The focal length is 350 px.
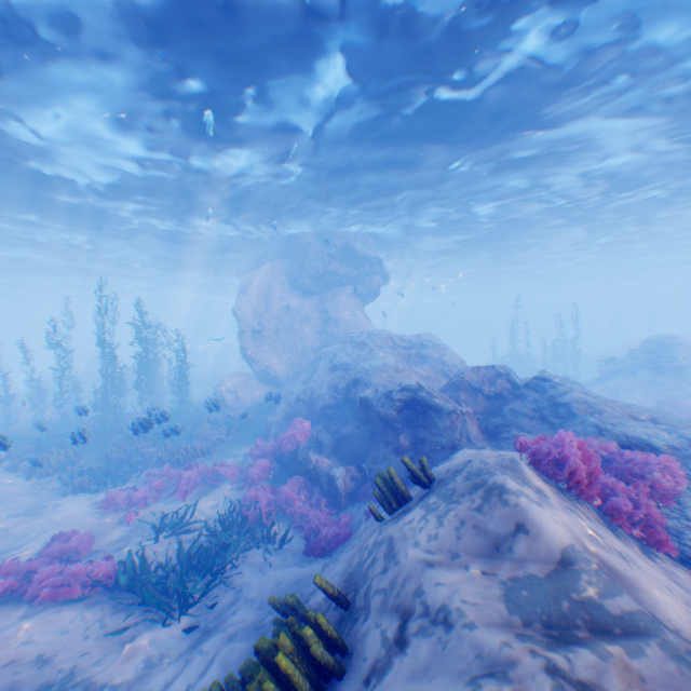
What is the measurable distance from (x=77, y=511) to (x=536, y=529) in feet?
44.4

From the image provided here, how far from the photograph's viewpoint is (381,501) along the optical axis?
575 centimetres

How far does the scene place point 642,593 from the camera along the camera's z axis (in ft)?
10.9

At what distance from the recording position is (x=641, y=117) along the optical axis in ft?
40.2

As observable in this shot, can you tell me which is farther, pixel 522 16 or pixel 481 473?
pixel 522 16

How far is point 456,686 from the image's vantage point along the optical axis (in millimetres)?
2506

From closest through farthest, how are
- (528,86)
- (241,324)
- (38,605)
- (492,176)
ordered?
(38,605) < (528,86) < (492,176) < (241,324)

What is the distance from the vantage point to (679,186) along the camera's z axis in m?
18.5

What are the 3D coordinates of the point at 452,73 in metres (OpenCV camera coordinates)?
(3.08, -7.79, 9.91)

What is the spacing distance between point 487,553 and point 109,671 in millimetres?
6271

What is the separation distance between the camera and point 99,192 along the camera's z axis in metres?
16.8

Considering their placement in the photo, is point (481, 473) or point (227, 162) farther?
point (227, 162)

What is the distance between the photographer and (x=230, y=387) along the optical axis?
20656mm

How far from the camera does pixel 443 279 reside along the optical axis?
4728 cm

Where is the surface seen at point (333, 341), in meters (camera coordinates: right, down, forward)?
(-0.80, -0.24, 22.27)

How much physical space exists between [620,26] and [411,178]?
28.6 ft

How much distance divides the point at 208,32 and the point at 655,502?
13.6 m

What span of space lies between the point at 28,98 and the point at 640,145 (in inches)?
863

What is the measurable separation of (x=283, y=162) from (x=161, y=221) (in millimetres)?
10867

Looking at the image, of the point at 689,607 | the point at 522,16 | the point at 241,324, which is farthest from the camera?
the point at 241,324

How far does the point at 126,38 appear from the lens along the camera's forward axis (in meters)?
8.38

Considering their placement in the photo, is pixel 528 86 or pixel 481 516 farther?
pixel 528 86

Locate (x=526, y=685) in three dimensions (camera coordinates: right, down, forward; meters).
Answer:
(1.18, 2.22, 2.25)
